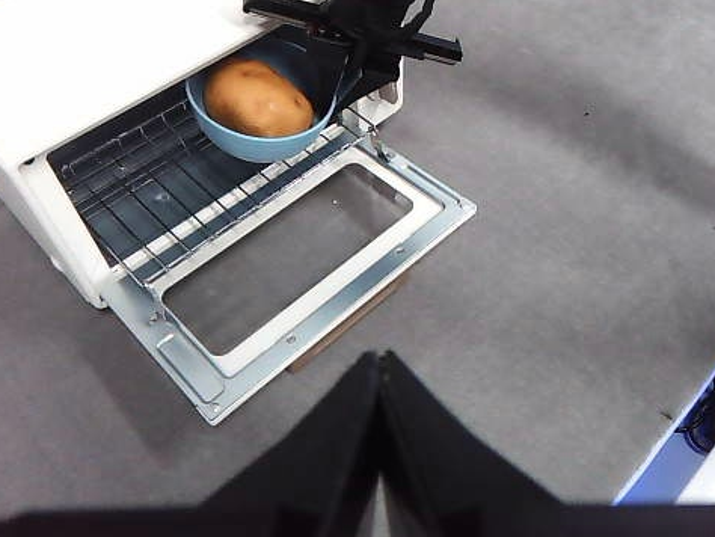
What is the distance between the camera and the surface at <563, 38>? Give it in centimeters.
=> 80.3cm
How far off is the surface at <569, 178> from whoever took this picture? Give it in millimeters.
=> 676mm
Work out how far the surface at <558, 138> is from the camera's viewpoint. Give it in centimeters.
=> 71.0cm
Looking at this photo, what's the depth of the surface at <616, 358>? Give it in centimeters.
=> 56.1cm
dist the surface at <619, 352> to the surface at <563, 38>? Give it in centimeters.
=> 42.0cm
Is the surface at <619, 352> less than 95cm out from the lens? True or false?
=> true
